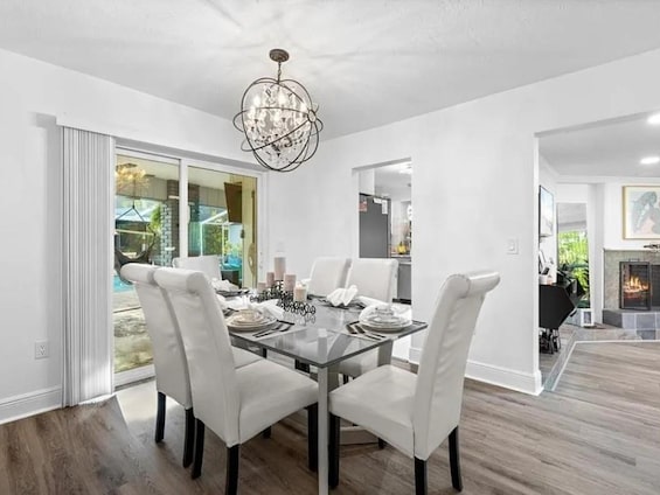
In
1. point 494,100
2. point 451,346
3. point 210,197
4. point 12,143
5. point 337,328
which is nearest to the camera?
point 451,346

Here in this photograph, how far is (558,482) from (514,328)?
129 centimetres

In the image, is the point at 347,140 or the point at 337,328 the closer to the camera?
the point at 337,328

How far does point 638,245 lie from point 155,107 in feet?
21.8

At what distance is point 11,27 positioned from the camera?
209 centimetres

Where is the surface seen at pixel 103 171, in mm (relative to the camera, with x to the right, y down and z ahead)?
(-1735, -587, 2681)

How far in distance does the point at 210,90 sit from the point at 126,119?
725 mm

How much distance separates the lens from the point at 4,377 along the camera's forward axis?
2.33 metres

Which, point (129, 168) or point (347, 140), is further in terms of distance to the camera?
point (347, 140)

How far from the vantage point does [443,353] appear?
4.51 ft

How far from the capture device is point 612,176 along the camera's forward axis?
521 centimetres

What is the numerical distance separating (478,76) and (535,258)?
4.87 ft

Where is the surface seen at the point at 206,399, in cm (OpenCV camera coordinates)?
(-57, 70, 160)

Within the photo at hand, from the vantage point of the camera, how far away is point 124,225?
308cm

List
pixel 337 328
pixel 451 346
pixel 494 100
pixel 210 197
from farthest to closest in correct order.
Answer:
1. pixel 210 197
2. pixel 494 100
3. pixel 337 328
4. pixel 451 346

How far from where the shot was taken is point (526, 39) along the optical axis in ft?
6.98

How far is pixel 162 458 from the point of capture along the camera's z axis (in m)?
1.89

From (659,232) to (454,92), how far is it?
15.3 ft

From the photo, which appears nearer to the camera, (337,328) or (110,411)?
(337,328)

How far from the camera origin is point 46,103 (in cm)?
249

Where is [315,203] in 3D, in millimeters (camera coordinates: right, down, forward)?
(-167, -537, 4234)

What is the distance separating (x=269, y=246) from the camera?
4.22 m

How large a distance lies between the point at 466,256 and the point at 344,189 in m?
1.58
